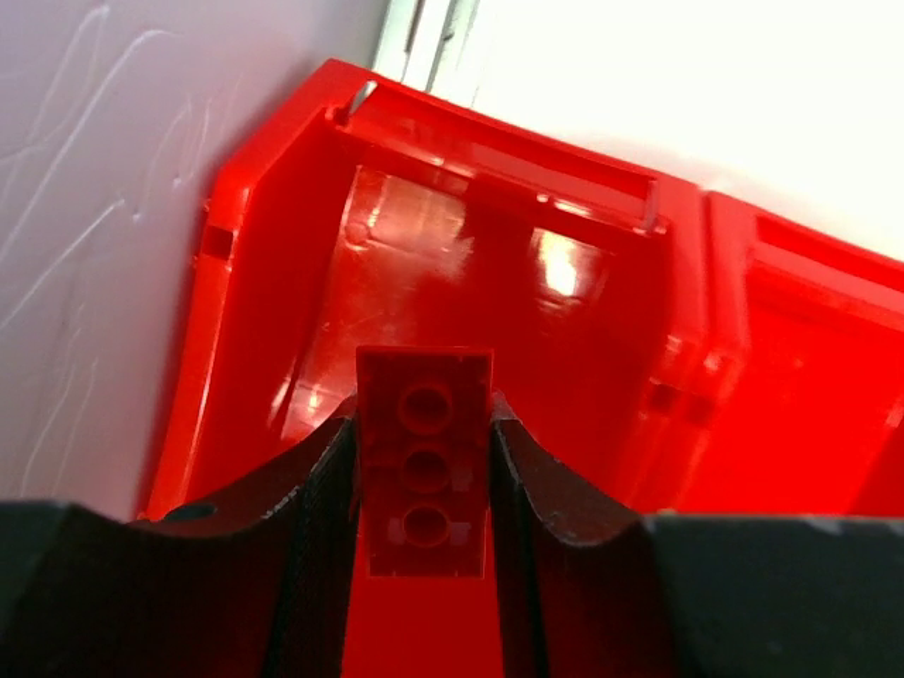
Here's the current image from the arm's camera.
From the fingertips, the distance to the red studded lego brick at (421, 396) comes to 2.5 cm.
